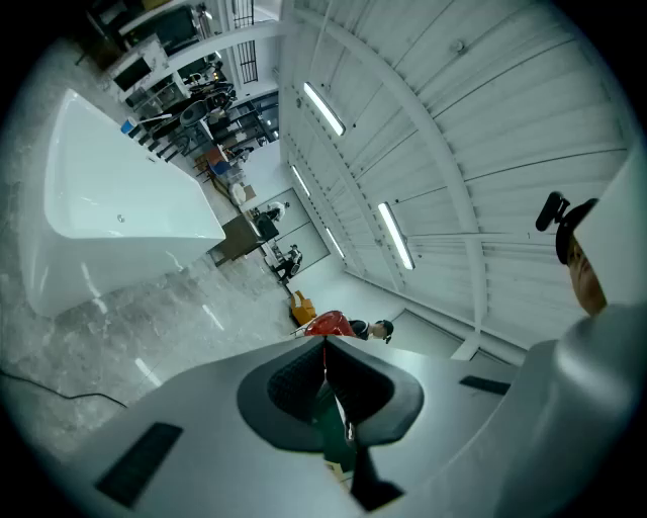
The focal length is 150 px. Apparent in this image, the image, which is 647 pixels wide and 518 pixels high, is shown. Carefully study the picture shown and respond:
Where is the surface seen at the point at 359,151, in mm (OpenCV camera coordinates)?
(636, -1886, 2239)

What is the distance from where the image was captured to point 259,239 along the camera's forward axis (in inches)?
89.06

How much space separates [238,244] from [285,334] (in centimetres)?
215.6

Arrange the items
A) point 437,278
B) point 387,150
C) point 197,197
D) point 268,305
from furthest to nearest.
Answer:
1. point 268,305
2. point 437,278
3. point 387,150
4. point 197,197

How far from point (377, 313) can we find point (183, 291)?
3671 millimetres

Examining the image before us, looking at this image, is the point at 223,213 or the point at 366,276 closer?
the point at 223,213

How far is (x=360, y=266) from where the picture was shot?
510.7 centimetres

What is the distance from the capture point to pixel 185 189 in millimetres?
951

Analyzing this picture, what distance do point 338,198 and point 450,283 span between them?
3.315m

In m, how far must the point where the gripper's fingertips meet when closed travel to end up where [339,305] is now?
4.743

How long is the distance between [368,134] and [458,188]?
1.530 m

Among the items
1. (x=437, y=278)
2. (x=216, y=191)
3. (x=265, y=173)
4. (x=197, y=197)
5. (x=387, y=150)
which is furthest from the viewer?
(x=265, y=173)

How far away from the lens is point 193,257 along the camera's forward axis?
3.930ft

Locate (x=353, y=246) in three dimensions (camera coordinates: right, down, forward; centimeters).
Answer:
(103.8, -51.6, 499.8)

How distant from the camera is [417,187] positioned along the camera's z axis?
5.729 ft

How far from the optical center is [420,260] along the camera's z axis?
2.504 meters

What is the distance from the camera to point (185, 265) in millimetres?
1233

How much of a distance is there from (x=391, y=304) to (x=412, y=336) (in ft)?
3.533

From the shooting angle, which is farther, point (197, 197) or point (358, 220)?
point (358, 220)

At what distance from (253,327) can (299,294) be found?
11.803 feet

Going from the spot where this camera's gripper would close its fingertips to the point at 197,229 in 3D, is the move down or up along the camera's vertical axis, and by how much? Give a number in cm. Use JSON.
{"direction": "up", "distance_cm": 28.8}

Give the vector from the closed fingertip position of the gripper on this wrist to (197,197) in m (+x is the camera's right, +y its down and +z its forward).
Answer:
(-1.169, -0.654, 1.029)

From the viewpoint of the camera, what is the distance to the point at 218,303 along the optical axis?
1.582m

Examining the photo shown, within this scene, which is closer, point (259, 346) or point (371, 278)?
point (259, 346)

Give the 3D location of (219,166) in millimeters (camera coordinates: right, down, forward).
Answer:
(-2584, -2423, 3088)

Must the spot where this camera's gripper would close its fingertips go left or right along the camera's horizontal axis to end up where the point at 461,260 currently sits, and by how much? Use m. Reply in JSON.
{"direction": "right", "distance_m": 1.923}

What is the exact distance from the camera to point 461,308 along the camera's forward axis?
79.58 inches
